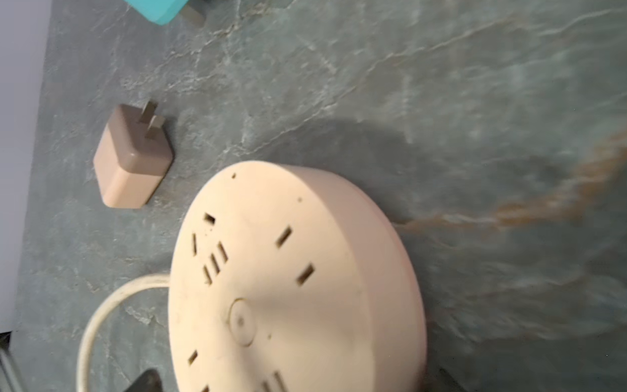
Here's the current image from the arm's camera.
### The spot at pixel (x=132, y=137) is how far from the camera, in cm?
About 17.3 centimetres

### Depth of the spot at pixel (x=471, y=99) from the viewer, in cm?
About 10.2 centimetres

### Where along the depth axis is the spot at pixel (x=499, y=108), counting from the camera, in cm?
About 9.8 centimetres

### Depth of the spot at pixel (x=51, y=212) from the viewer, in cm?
About 29.9 centimetres

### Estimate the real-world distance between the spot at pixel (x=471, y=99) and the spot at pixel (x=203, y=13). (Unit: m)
About 0.143 metres

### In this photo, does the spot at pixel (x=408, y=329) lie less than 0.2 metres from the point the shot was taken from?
Yes

